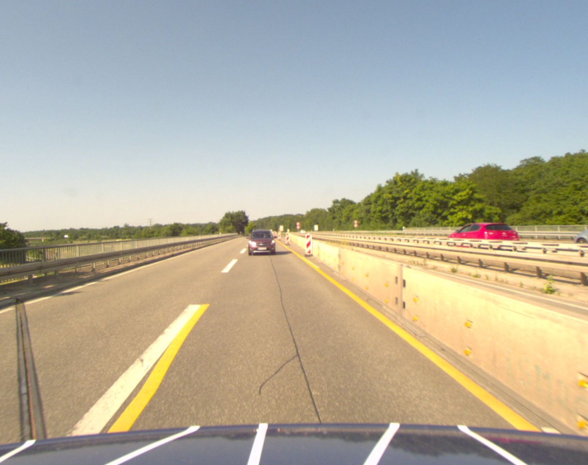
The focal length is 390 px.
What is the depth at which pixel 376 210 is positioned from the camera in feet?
247

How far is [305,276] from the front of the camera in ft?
43.4

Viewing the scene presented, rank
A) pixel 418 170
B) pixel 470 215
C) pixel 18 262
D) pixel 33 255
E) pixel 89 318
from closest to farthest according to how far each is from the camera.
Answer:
pixel 89 318 → pixel 18 262 → pixel 33 255 → pixel 470 215 → pixel 418 170

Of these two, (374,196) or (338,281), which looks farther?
(374,196)

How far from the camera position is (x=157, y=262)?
19.3 metres

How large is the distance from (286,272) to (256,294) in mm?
4918

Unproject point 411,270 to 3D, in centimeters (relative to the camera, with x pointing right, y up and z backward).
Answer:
(428, -141, -1489)

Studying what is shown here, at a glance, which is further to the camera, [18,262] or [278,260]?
[278,260]

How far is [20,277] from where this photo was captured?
30.1 ft

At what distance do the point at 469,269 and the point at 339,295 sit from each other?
6.43 metres

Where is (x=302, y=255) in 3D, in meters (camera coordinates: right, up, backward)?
(0.36, -1.38, -23.09)

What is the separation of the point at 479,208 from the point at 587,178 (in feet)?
44.6

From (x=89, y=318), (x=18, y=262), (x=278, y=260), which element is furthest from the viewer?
(x=278, y=260)

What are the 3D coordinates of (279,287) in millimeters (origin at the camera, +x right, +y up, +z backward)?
(-464, -1543, -10839)

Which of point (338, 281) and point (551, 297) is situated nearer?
point (551, 297)

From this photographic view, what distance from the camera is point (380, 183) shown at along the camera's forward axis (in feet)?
245

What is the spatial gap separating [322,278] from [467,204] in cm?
5000

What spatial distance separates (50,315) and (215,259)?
13565mm

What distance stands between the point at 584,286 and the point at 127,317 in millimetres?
9661

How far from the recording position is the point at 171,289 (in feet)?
35.0

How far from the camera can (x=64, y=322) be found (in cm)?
690

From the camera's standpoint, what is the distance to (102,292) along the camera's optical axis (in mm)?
10265

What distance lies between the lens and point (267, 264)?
17.5 meters
